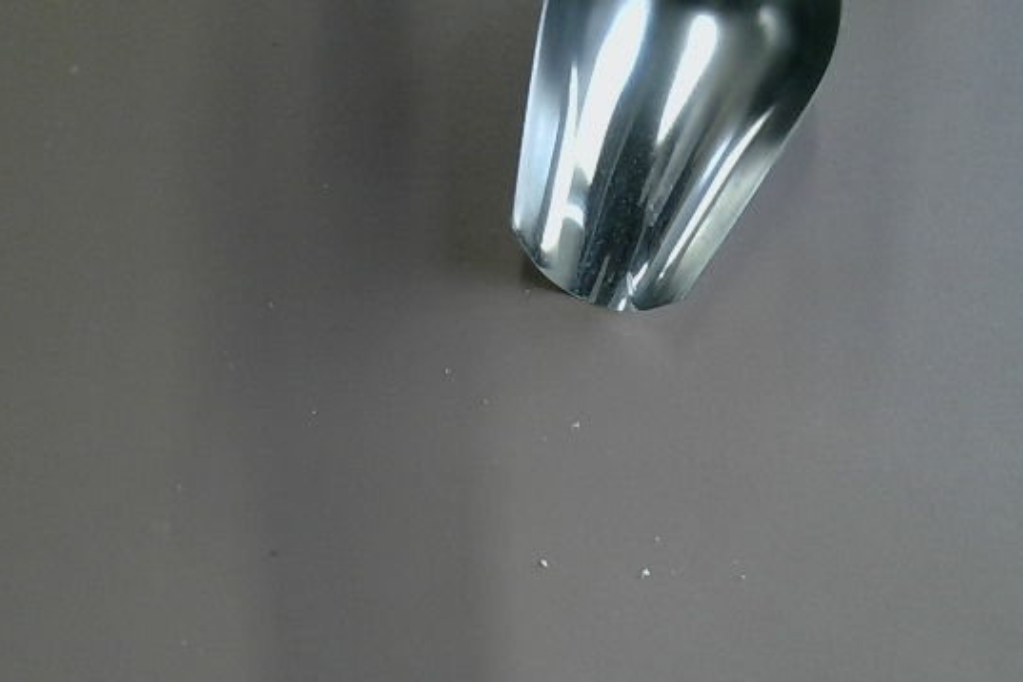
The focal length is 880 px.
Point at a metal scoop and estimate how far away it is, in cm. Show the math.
Location: (665, 103)
Edges: (524, 126), (771, 161)
Apparent span = √((771 - 524)² + (161 - 126)²) = 249 px
Real span ≈ 8.7 cm
Distance = focal length × real span / apparent span = 880 × 8.7 / 249 = 30.7 cm
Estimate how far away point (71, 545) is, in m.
0.347
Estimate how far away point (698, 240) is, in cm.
31.5
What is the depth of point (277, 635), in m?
0.347
